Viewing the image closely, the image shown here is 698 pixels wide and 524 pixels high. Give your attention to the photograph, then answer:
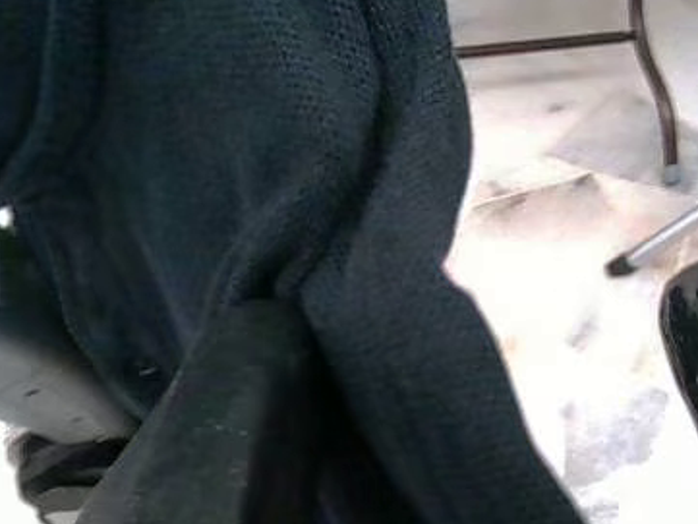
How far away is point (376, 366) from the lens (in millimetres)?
77

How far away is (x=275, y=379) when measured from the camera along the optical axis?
72 millimetres

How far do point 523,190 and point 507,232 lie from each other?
8.1cm

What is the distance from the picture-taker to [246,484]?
0.06 metres

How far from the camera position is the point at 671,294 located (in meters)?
0.09

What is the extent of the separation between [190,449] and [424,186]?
0.126 ft

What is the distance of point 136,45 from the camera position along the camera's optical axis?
109mm

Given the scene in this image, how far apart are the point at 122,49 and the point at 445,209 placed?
0.05m

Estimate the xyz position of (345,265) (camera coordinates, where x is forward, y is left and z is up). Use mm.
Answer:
(82, 0, 0)

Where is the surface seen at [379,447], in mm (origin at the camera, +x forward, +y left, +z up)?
(78, -3, -19)

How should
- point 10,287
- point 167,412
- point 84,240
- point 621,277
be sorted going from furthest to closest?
point 621,277
point 10,287
point 84,240
point 167,412

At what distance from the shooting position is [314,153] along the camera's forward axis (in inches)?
3.44

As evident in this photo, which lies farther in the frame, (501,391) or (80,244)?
(80,244)

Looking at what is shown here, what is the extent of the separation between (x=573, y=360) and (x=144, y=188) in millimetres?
881

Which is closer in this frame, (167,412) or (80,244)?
(167,412)

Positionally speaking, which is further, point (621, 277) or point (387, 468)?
point (621, 277)

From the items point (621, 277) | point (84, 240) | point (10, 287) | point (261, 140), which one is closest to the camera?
point (261, 140)

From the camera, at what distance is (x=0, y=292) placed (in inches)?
13.17

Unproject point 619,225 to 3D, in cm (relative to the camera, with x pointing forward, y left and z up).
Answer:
(105.7, -37.2, 5.1)

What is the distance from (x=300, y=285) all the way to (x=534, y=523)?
3.5 centimetres

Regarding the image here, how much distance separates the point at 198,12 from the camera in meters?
0.10

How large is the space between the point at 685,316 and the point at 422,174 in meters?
0.04

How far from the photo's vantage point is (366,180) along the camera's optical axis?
3.44 inches
